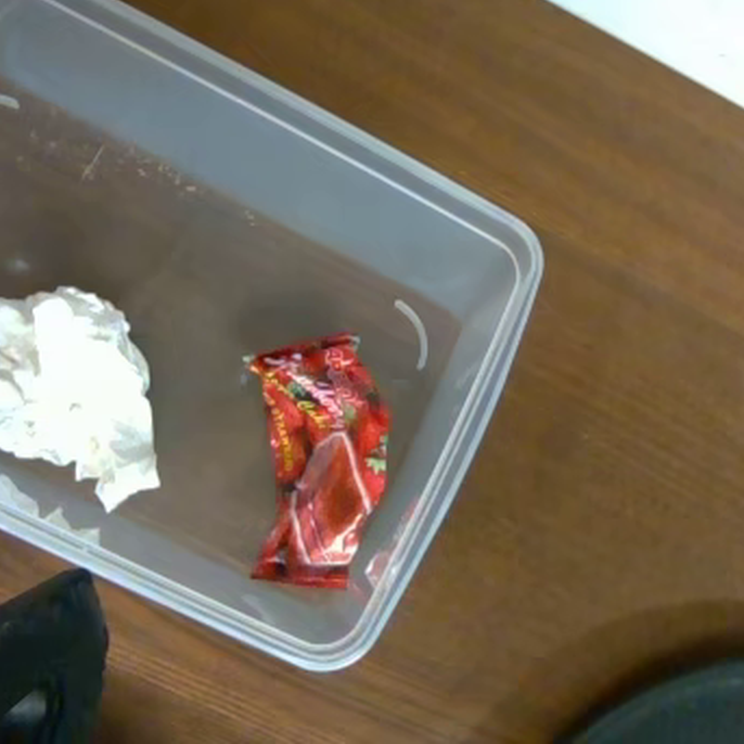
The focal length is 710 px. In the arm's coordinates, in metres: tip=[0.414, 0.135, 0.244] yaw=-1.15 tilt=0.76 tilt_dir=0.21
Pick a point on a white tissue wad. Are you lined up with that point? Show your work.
White tissue wad: at (55, 406)
Going straight down, the gripper lands at: (345, 571)
Error right in the picture ≈ -0.126 m
Error up in the picture ≈ 0.066 m
Picture right, in the arm's axes = (cos(yaw), sin(yaw)) = (cos(-1.15), sin(-1.15)) = (0.408, -0.913)
Picture up, in the arm's axes = (-sin(yaw), cos(yaw)) = (0.913, 0.408)
Move = error right × picture right + error up × picture up = -0.126 × (0.408, -0.913) + 0.066 × (0.913, 0.408) = (0.009, 0.142) m
Goal = tip + move = (0.414, 0.135) + (0.009, 0.142) = (0.423, 0.277) m
Distance to move = √(0.009² + 0.142²) = 0.142 m
Lined up (within 0.02 m)? 0.142 ≥ 0.02, so no
